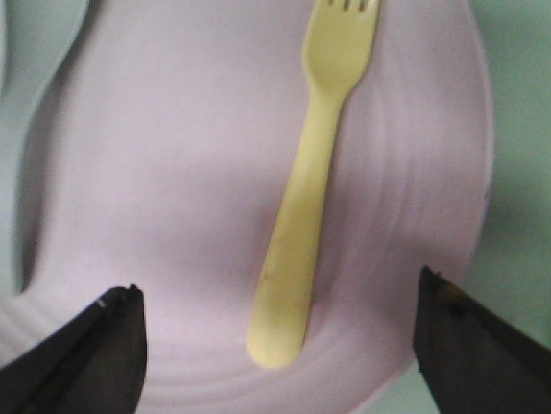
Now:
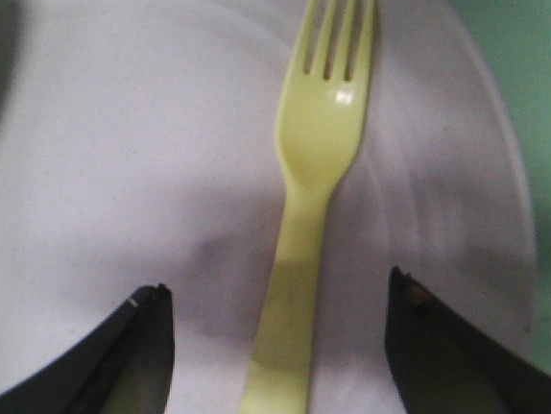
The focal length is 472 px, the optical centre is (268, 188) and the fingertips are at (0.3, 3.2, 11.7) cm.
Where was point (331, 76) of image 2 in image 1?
[349, 6]
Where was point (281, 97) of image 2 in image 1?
[310, 22]
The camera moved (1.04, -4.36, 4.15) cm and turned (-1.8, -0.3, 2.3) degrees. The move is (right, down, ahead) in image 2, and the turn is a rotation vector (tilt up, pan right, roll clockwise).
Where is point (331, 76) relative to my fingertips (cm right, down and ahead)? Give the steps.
Match in image 1: (349, 6)
Lens distortion: small
With the camera's turn undone = (349, 6) rotated by (1.8, 0.3, -2.3) degrees = (345, -15)
Parallax in y = -15 - 76 = -91 px
Pixels from centre = -15 - 188 = -203 px
Depth = (focal length * move down - pixels from centre * move ahead) / parallax = (472 * (-4.36) - (-203) * 4.15) / (-91) = (-2057.92 - (-842.45)) / (-91) = -1215.47 / (-91) = 13.4 cm
Right of the camera = (x - centre x) * depth / focal length = (331 - 268) * 13.4 / 472 = 1.8 cm
Down from the camera = (y - centre y) * depth / focal length = (76 - 188) * 13.4 / 472 = -3.2 cm
Offset = (right, down, depth) - fingertips = (1.8, -3.2, 13.4) - (0.3, 3.2, 11.7) = (1.5, -6.4, 1.7) cm
Between the fingers? no
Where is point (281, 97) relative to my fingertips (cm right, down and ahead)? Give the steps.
Match in image 1: (310, 22)
Lens distortion: small
With the camera's turn undone = (310, 22) rotated by (1.8, 0.3, -2.3) degrees = (306, 3)
Parallax in y = 3 - 97 = -94 px
Pixels from centre = 3 - 188 = -185 px
Depth = (focal length * move down - pixels from centre * move ahead) / parallax = (472 * (-4.36) - (-185) * 4.15) / (-94) = (-2057.92 - (-767.75)) / (-94) = -1290.17 / (-94) = 13.7 cm
Right of the camera = (x - centre x) * depth / focal length = (281 - 268) * 13.7 / 472 = 0.4 cm
Down from the camera = (y - centre y) * depth / focal length = (97 - 188) * 13.7 / 472 = -2.6 cm
Offset = (right, down, depth) - fingertips = (0.4, -2.6, 13.7) - (0.3, 3.2, 11.7) = (0.1, -5.8, 2.0) cm
Between the fingers? no
